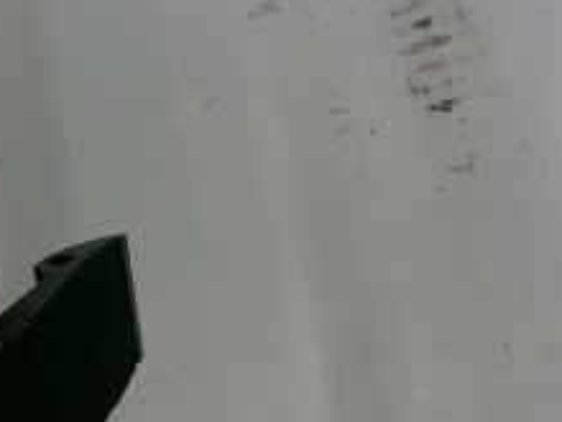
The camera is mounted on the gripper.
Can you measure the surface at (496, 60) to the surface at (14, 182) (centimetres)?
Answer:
roughly 25.4 centimetres
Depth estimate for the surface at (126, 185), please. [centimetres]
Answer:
About 28.6 centimetres from the camera.
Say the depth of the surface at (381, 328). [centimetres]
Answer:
The surface at (381, 328) sits about 27.4 centimetres away.
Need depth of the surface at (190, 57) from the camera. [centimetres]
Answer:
Estimated at 29.1 centimetres.
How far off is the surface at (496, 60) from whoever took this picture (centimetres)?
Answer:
Around 28.6 centimetres.
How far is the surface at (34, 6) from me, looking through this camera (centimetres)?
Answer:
Roughly 29.6 centimetres from the viewpoint.
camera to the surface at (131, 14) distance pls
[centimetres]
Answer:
The surface at (131, 14) sits about 29.4 centimetres away.
